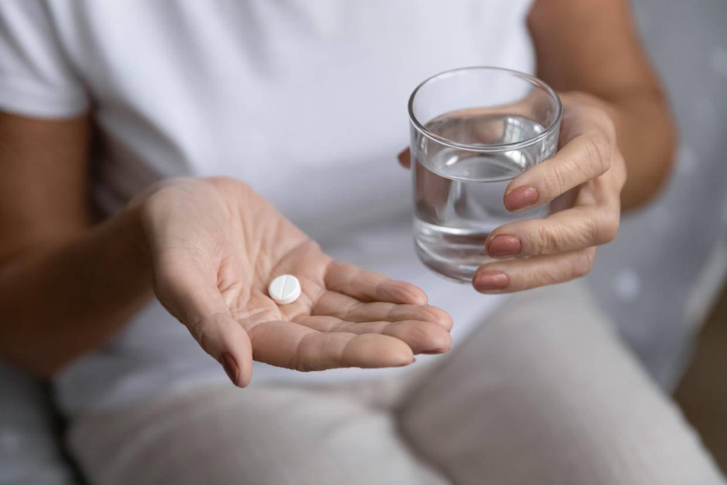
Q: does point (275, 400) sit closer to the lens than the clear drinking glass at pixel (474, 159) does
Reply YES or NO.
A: NO
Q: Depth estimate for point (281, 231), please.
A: 49.8 centimetres
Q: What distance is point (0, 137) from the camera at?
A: 58.2 centimetres
